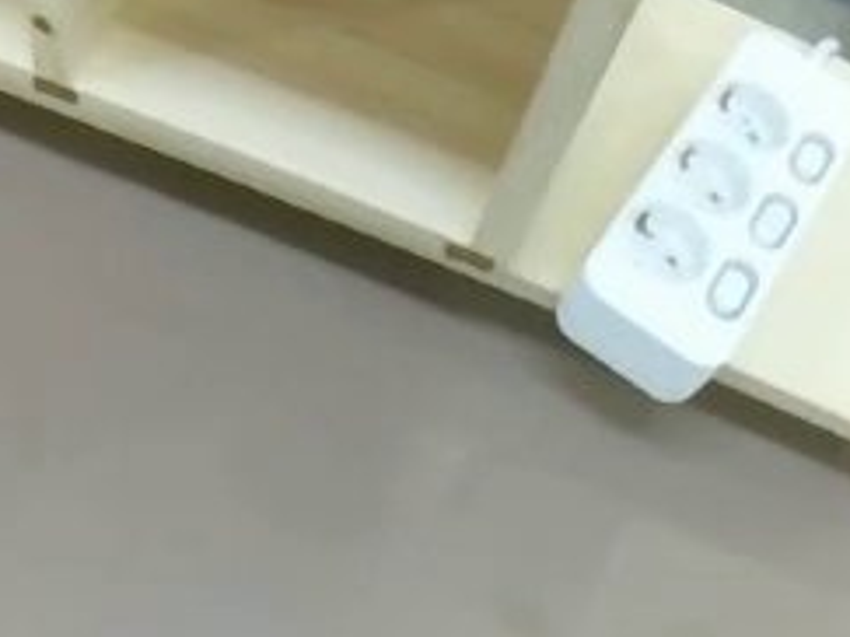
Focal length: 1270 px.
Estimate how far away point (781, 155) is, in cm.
53.1
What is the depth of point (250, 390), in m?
0.55
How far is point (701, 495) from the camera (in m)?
0.57
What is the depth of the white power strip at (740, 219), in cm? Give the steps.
True size ≈ 6.9 cm
Endpoints: (654, 162), (791, 253)
Size in the image = √((791 − 654)² + (253 − 162)²) = 164 px
Depth = focal length × true size ÷ size in the image = 1270 × 6.9 ÷ 164 = 53.4 cm
